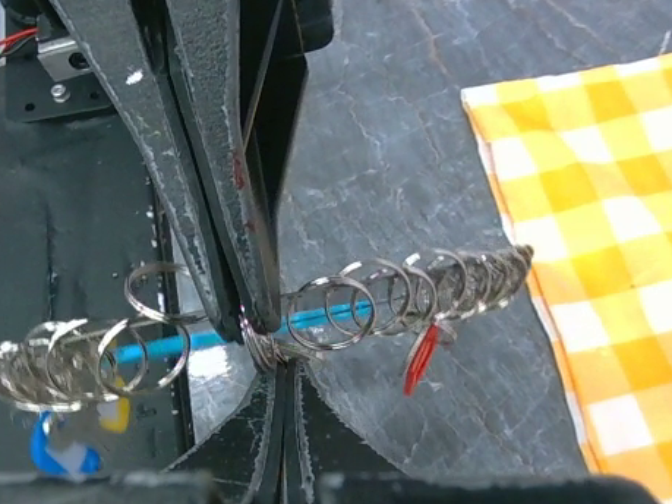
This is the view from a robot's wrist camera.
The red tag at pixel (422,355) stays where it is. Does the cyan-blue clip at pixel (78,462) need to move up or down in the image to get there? Up.
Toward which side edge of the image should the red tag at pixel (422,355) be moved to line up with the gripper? Left.
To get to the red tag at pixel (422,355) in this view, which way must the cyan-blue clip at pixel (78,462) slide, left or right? Right.
